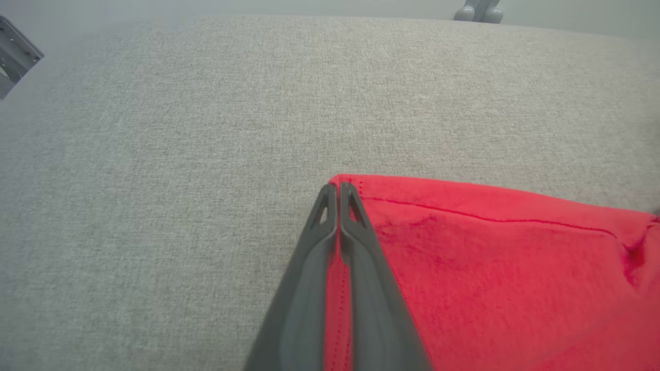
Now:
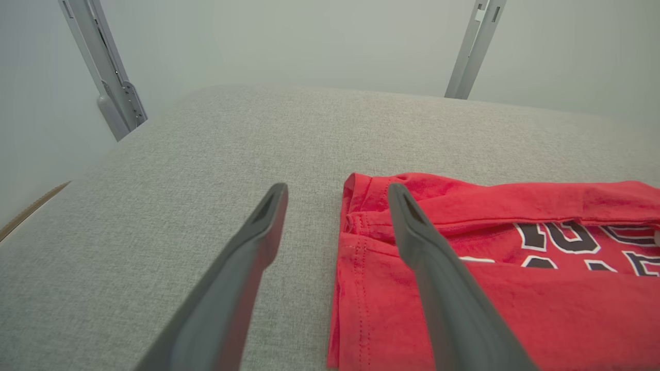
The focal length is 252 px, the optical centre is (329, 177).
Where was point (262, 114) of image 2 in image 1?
[142, 135]
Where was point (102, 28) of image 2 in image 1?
out of view
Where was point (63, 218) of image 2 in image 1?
out of view
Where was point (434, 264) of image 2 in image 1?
on the gripper
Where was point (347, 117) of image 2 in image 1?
[314, 130]
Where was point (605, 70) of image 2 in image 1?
out of view
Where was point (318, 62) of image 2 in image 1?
out of view
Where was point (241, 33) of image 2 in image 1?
out of view
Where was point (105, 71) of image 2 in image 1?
out of view
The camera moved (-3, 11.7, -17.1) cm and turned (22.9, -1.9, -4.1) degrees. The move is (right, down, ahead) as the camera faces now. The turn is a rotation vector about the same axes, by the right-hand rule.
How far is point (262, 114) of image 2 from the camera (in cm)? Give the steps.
In image 1: (142, 135)
Lens distortion: small
Corrected for the turn = (142, 135) rotated by (-22.9, 1.9, 4.1) degrees = (154, 224)
Parallax in y = 224 - 114 = 110 px
Pixels from centre = 224 - 177 = 47 px
Depth = (focal length * move down - pixels from centre * move ahead) / parallax = (252 * 11.7 - 47 * (-17.1)) / 110 = (2948.4 - (-803.7)) / 110 = 3752.1 / 110 = 34.1 cm
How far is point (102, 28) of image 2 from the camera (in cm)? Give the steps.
In image 1: out of view, so can't triangulate
Depth ≈ 62.7 cm
